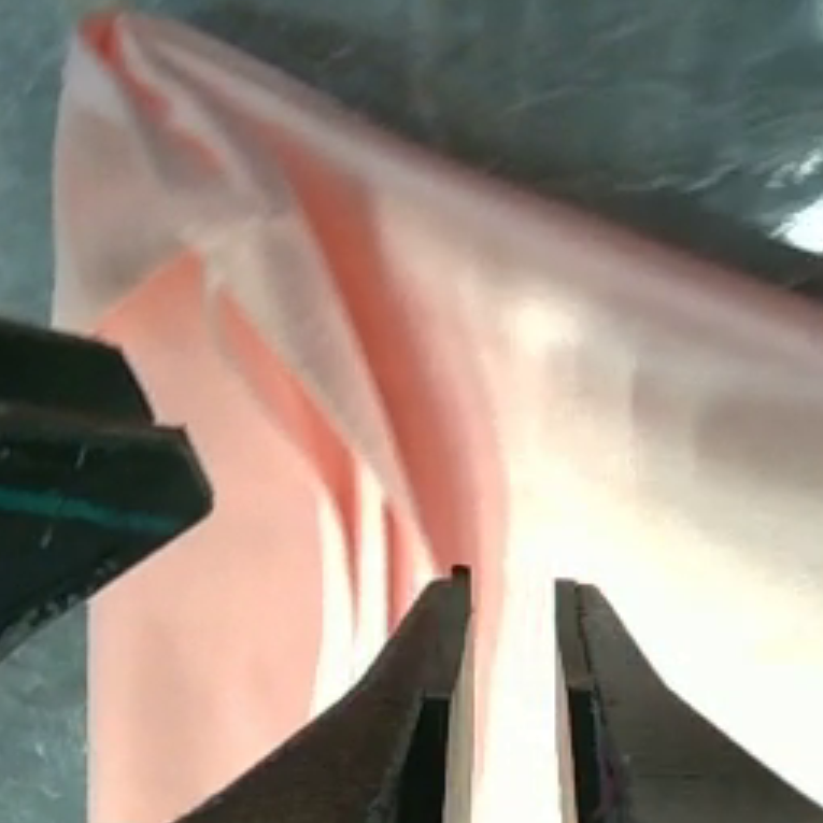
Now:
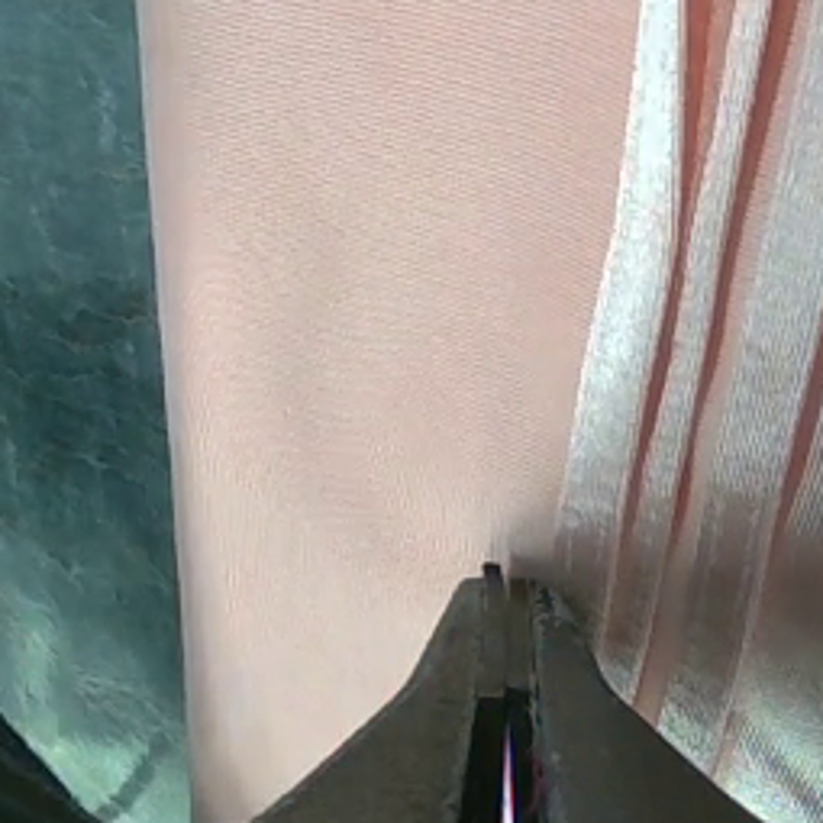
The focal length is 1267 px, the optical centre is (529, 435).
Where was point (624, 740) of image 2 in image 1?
on the gripper
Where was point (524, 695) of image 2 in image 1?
on the gripper
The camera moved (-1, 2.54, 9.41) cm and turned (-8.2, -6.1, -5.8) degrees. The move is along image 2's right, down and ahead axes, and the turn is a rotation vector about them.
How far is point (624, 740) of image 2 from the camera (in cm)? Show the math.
Match in image 1: it moves with the camera, so can't triangulate
Depth: about 9.6 cm
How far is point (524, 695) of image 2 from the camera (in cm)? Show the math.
Match in image 1: it moves with the camera, so can't triangulate
Depth: about 10.9 cm
